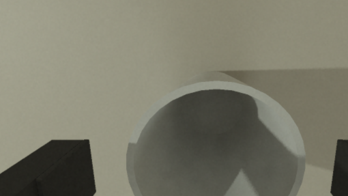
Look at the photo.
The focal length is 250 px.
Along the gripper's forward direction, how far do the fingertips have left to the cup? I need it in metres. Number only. 0.05
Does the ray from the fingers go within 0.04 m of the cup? yes
